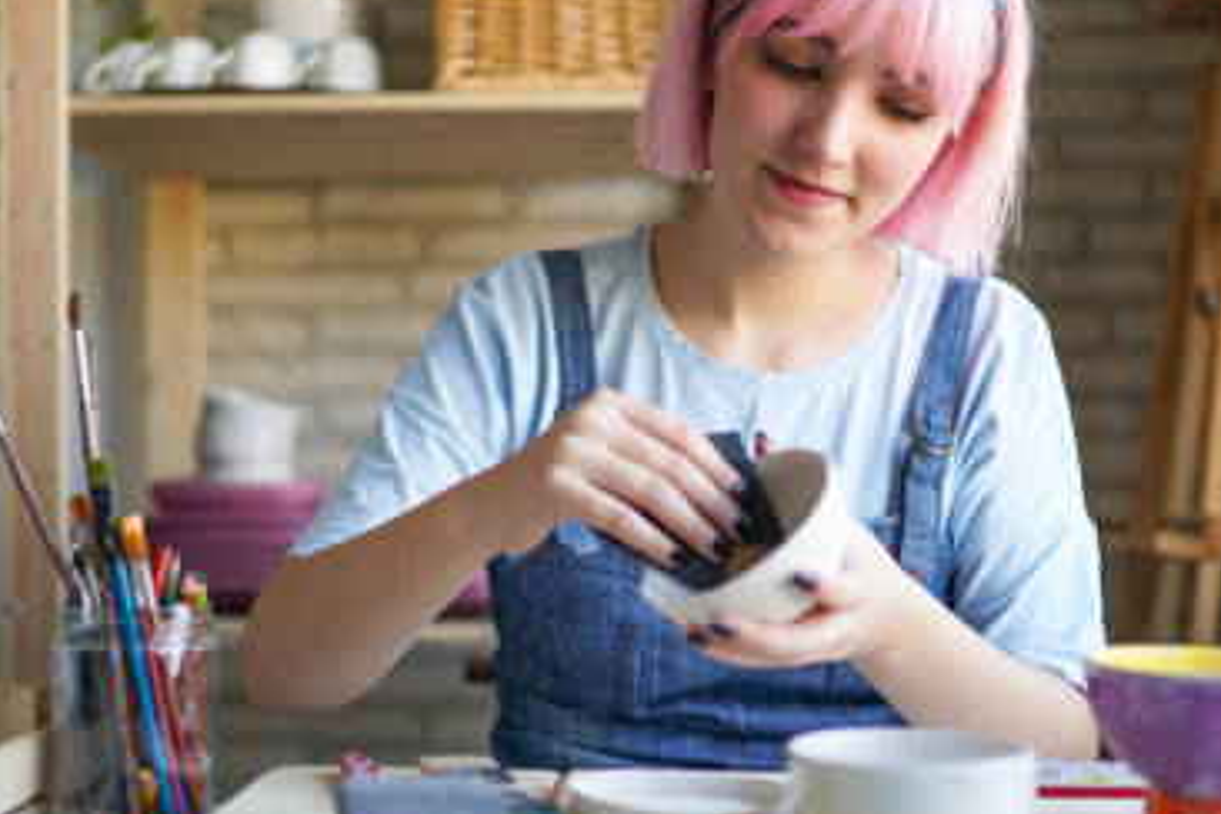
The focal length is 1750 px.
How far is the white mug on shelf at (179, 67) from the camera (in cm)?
219.9
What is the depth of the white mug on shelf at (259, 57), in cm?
219.9
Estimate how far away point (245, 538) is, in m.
2.23
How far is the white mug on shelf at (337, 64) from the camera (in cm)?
219.9
